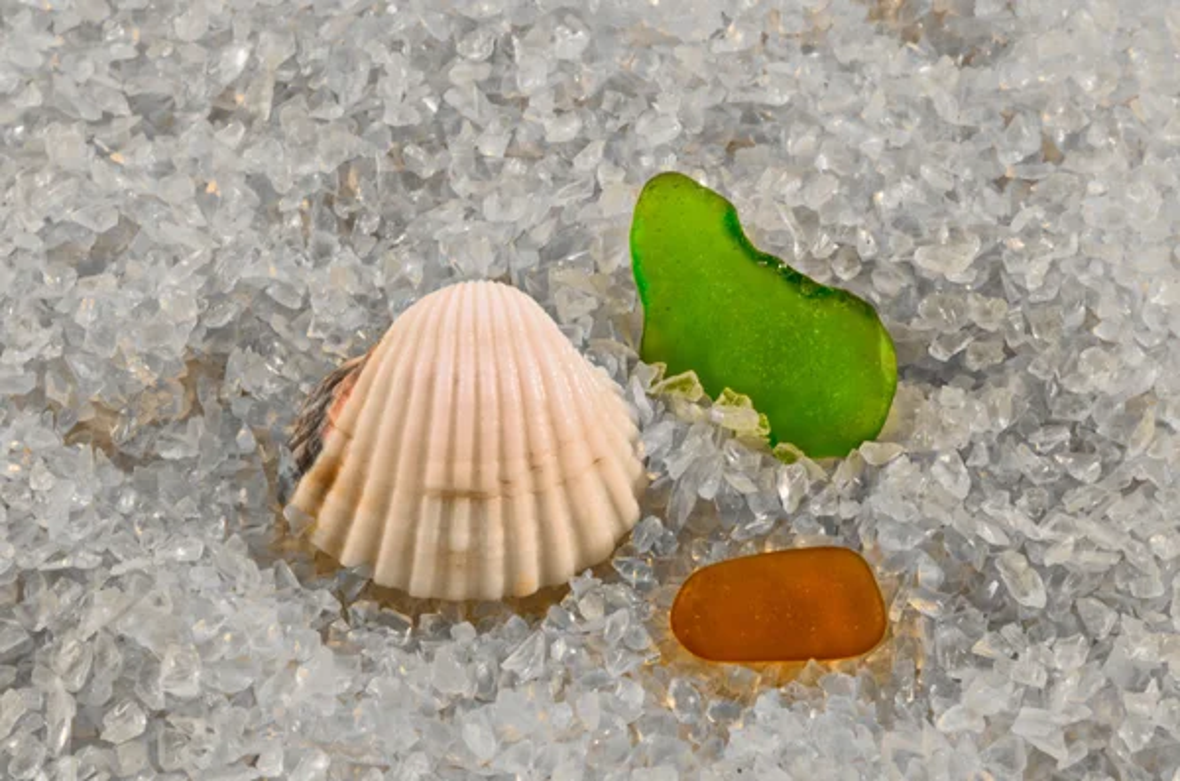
From the lens, pixel 701,300 is about 22.0 cm away.
Relative to the camera, pixel 364,237 sits at a depth of 23.0 cm.
The orange-brown glass piece at pixel 781,606 has a depth from the camera of 20.8 cm.
The straight-line distance between the seashell at pixel 469,451 and the orange-brown glass piece at pixel 781,606 is 3.0 cm.
From the lens, the green sea glass at pixel 756,323 is about 21.9 cm away.
From the viewpoint of this photo, the seashell at pixel 469,451 is 20.8 cm away.
